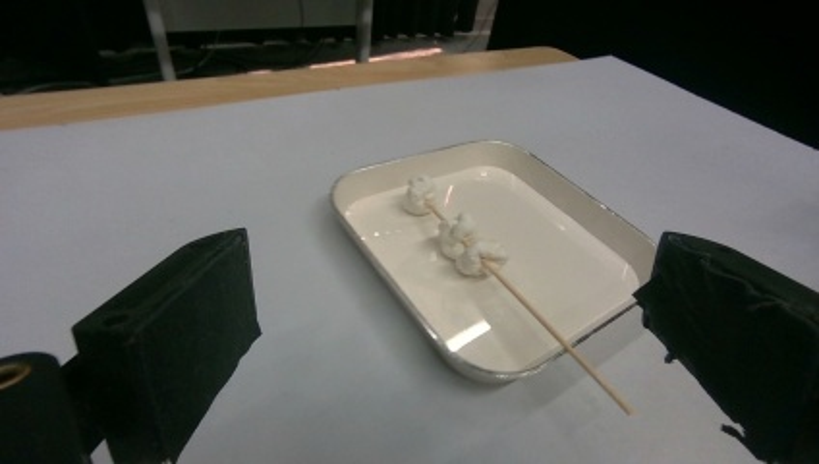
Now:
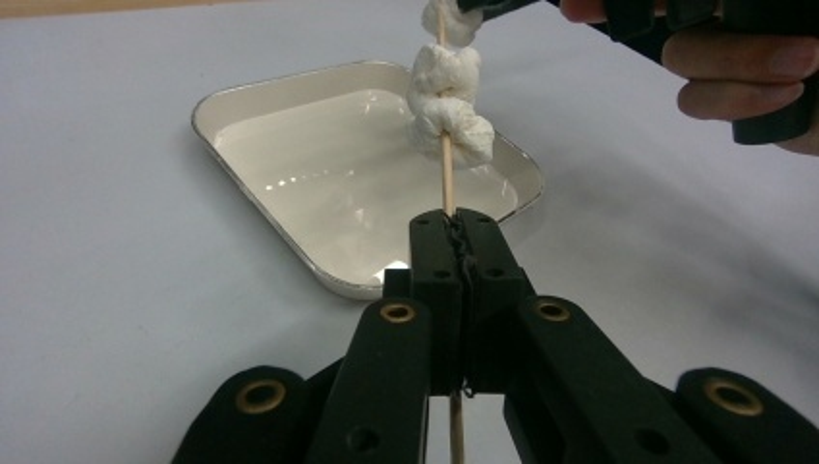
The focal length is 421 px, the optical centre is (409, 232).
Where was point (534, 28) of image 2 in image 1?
[641, 101]
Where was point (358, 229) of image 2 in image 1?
[477, 307]
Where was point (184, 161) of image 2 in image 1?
[320, 232]
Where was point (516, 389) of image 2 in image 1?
on the gripper
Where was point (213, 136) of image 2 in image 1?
[345, 210]
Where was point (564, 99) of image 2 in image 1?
[681, 175]
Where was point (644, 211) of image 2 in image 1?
hidden
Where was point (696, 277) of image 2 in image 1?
out of view
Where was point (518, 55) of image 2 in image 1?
[627, 129]
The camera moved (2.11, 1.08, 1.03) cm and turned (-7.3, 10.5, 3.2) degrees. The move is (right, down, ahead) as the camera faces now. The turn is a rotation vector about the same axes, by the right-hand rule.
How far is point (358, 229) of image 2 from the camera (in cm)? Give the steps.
Match in image 1: (477, 307)
Lens distortion: small
Corrected for the turn = (477, 307) rotated by (7.3, -10.5, -3.2) degrees = (401, 250)
Disparity in x = 401 - 358 = 43 px
Pixels from centre = 401 - 409 = -8 px
Depth = (focal length * move right - pixels from centre * move ahead) / disparity = (421 * 2.11 - (-8) * 1.03) / 43 = (888.31 - (-8.24)) / 43 = 896.55 / 43 = 20.8 cm
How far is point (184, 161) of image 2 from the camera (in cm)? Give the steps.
Match in image 1: (320, 232)
Lens distortion: small
Corrected for the turn = (320, 232) rotated by (7.3, -10.5, -3.2) degrees = (233, 184)
Disparity in x = 233 - 184 = 49 px
Pixels from centre = 233 - 409 = -176 px
Depth = (focal length * move right - pixels from centre * move ahead) / disparity = (421 * 2.11 - (-176) * 1.03) / 49 = (888.31 - (-181.28)) / 49 = 1069.59 / 49 = 21.8 cm
